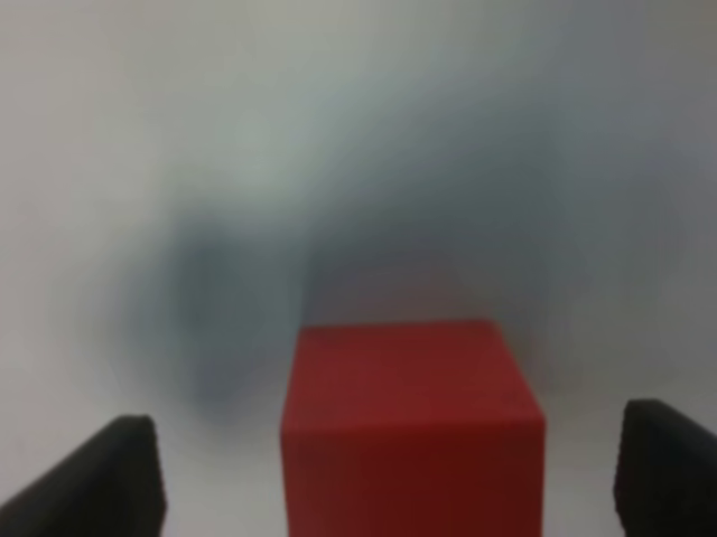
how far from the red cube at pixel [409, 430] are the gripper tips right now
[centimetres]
1.8 cm.

